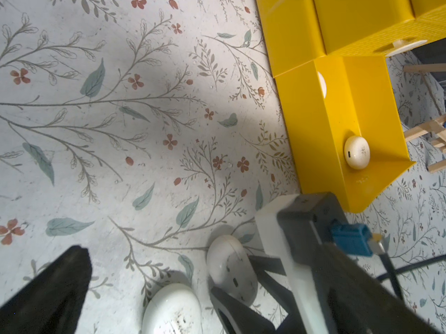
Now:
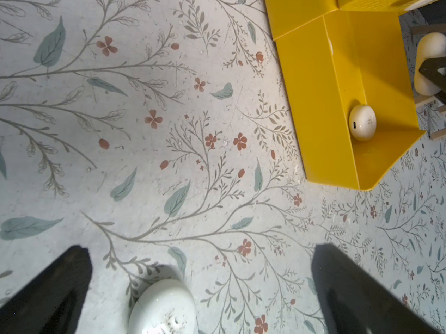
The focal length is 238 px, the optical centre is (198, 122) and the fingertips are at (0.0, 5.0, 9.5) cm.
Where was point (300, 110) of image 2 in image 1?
[297, 139]
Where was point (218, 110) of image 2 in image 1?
[224, 136]
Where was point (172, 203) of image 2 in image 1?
[183, 215]
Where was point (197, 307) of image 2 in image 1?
[202, 313]
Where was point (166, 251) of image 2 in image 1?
[177, 258]
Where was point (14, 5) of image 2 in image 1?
[69, 50]
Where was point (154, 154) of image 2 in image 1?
[169, 172]
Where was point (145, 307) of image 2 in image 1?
[157, 306]
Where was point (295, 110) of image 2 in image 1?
[293, 138]
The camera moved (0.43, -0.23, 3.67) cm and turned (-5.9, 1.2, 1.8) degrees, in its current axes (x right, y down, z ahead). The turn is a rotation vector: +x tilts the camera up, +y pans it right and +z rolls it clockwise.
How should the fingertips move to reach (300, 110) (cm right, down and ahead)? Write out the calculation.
Same point in image 1: (297, 139)
Lens distortion: small
With the camera's turn undone = (297, 139) rotated by (5.9, -1.2, -1.8) degrees = (291, 111)
Disparity in x = 291 - 300 = -9 px, too small to triangulate
Depth by eye ≈ 26.5 cm
Right of the camera = (x - centre x) * depth / focal length = (300 - 198) * 26.5 / 238 = 11.4 cm
Down from the camera = (y - centre y) * depth / focal length = (110 - 122) * 26.5 / 238 = -1.3 cm
From the fingertips = (right, down, depth) - fingertips = (11.4, -1.3, 26.5) - (0.0, 5.0, 9.5) = (11.4, -6.3, 17.0) cm
Between the fingers? no
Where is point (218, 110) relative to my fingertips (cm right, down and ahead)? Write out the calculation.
Same point in image 1: (224, 136)
Lens distortion: small
With the camera's turn undone = (224, 136) rotated by (5.9, -1.2, -1.8) degrees = (219, 111)
Disparity in x = 219 - 218 = 1 px, too small to triangulate
Depth by eye ≈ 22.7 cm
Right of the camera = (x - centre x) * depth / focal length = (218 - 198) * 22.7 / 238 = 1.9 cm
Down from the camera = (y - centre y) * depth / focal length = (110 - 122) * 22.7 / 238 = -1.1 cm
From the fingertips = (right, down, depth) - fingertips = (1.9, -1.1, 22.7) - (0.0, 5.0, 9.5) = (1.9, -6.1, 13.2) cm
Between the fingers? no
